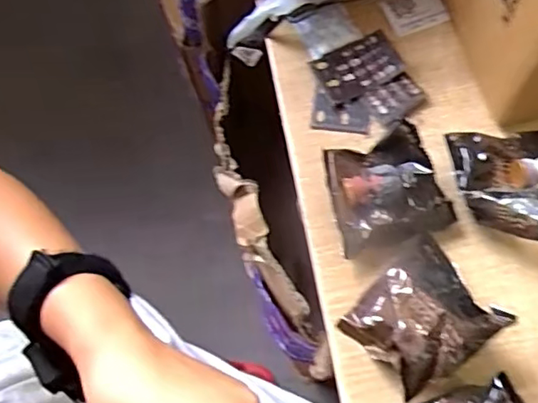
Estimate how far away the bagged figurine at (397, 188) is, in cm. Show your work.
Edges: (341, 239), (452, 203)
True size ≈ 8.3 cm
Size in pixels = √((452 − 341)² + (239 − 203)²) = 117 px
Focal length ≈ 560 px
Depth = focal length × true size ÷ size in pixels = 560 × 8.3 ÷ 117 = 39.7 cm
